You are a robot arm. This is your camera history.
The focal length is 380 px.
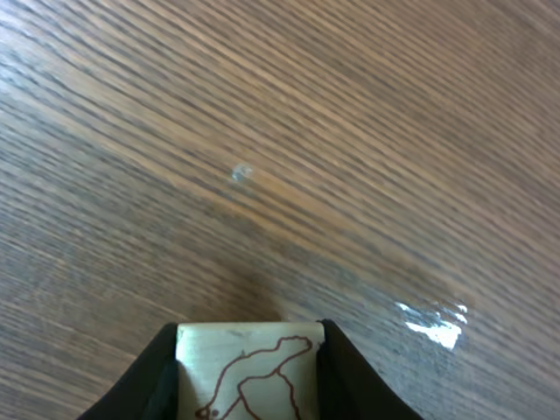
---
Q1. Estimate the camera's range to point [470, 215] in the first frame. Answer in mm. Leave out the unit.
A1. 129

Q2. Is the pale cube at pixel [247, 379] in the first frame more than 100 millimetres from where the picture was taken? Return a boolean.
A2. false

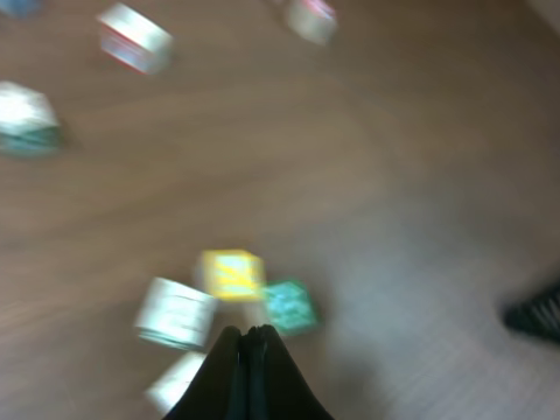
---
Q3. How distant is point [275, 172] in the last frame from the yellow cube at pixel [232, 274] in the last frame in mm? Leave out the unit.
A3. 119

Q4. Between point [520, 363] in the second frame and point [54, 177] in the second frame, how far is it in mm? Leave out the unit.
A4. 400

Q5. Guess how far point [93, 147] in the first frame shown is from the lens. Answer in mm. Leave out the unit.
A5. 95

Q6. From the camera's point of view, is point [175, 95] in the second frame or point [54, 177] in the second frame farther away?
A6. point [175, 95] in the second frame

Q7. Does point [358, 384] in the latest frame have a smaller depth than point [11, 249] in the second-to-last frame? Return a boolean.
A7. false

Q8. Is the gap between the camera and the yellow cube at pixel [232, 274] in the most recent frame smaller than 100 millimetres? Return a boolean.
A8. false

